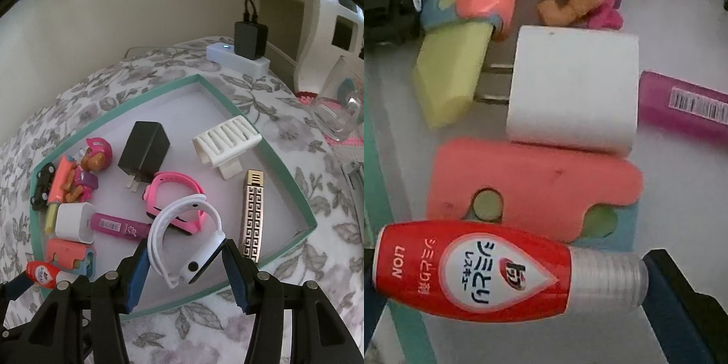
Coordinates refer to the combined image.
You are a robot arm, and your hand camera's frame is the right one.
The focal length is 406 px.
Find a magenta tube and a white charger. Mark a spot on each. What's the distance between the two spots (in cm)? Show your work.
Magenta tube: pixel (725, 118), depth: about 13.4 cm
White charger: pixel (571, 88), depth: about 12.9 cm
Difference in the image plane: about 6.0 cm
Depth difference = 13.4 - 12.9 = 0.5 cm
Distance = sqrt(difference in the image plane^2 + depth difference^2) = sqrt(6.0^2 + 0.5^2) = 6.0 cm
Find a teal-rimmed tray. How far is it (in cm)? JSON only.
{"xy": [407, 322], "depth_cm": 12.3}
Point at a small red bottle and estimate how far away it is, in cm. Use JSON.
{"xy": [473, 270], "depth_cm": 10.0}
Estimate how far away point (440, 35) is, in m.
0.15
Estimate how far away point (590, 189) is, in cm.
12.8
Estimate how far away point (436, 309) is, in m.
0.10
